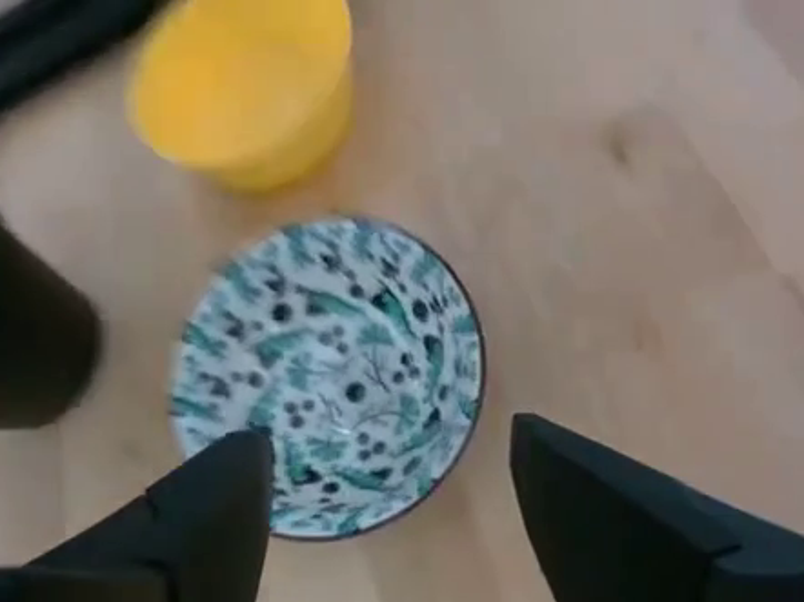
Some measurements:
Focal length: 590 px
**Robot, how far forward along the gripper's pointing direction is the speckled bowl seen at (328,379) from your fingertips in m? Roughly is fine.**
about 0.14 metres

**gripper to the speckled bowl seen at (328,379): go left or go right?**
left

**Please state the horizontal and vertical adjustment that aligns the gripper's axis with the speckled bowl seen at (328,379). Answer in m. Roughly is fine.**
left: 0.01 metres, down: 0.05 metres

